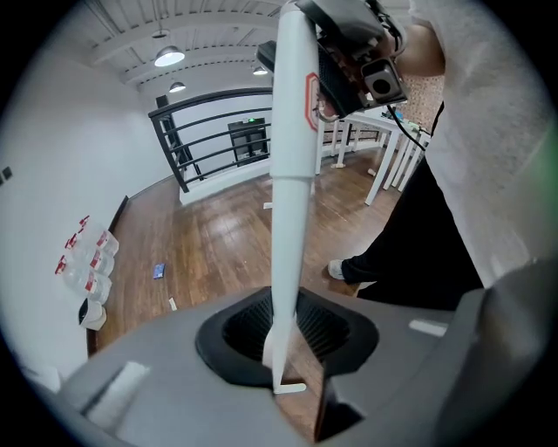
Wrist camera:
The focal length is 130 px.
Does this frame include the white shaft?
Yes

